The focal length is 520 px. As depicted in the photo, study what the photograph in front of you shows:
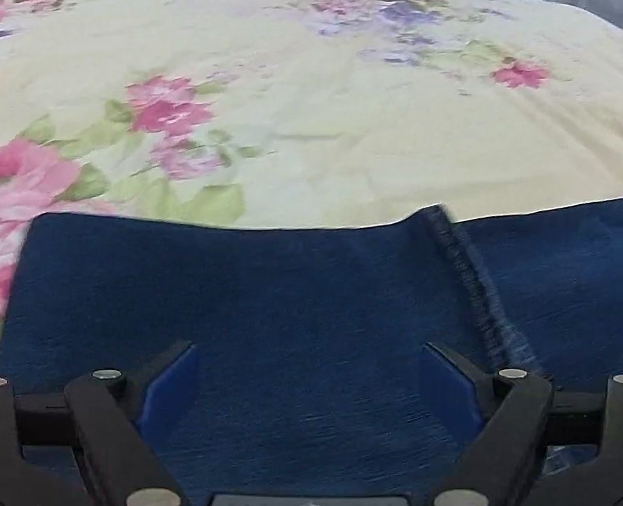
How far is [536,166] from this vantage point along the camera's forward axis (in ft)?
1.391

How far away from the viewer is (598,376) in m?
0.235

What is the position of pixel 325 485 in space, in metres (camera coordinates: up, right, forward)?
(-0.094, 0.006, 0.197)

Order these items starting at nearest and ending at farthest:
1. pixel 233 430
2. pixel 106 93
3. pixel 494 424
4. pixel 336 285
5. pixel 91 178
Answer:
pixel 494 424, pixel 233 430, pixel 336 285, pixel 91 178, pixel 106 93

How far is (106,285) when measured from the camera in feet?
0.739

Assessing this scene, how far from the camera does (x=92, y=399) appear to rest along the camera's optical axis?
0.088 meters

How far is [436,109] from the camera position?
0.492 metres

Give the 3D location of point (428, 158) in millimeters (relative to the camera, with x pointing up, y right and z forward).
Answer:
(77, 97, 418)

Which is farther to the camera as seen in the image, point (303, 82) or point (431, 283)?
point (303, 82)

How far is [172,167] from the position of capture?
37.2 centimetres

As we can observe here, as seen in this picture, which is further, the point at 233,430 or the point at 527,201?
the point at 527,201

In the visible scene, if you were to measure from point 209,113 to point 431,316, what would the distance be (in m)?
0.286

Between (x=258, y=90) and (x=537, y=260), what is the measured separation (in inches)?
12.30

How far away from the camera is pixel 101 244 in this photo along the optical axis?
231mm

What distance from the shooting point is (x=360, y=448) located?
0.212m

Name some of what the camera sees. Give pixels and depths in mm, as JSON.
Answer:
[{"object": "bed", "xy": [237, 95], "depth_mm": 482}, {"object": "pants", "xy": [279, 319], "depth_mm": 253}, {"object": "hems", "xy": [476, 284], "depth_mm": 262}]

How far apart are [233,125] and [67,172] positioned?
0.146 metres

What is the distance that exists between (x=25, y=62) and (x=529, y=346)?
612 mm
